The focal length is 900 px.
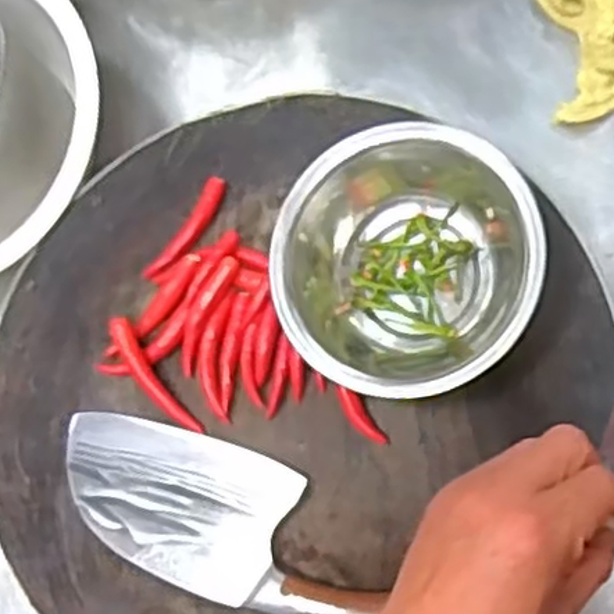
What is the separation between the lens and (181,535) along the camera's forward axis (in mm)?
555

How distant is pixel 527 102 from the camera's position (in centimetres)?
67.1

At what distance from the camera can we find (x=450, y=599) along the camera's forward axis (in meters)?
0.347

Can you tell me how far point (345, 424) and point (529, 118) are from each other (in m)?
0.271

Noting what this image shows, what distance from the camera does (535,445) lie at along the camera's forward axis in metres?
0.381

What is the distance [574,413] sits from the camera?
521 millimetres

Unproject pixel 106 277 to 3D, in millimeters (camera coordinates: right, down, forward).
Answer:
(-131, -17, 632)

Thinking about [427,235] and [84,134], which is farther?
[84,134]

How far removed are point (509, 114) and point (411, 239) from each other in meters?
0.153

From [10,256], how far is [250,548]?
27.2cm

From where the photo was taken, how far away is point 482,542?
34.9 centimetres

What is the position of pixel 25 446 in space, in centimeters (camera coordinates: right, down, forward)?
(-18.2, 9.3, 60.7)

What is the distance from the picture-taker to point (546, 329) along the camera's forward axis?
0.546 metres

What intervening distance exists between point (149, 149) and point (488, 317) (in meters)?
0.257

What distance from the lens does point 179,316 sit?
597mm

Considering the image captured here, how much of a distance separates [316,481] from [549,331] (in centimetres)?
17.2

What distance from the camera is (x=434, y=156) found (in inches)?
21.39

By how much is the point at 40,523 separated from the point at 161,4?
0.408 m

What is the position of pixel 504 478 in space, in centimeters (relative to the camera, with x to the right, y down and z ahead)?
(8.3, 7.2, 36.7)
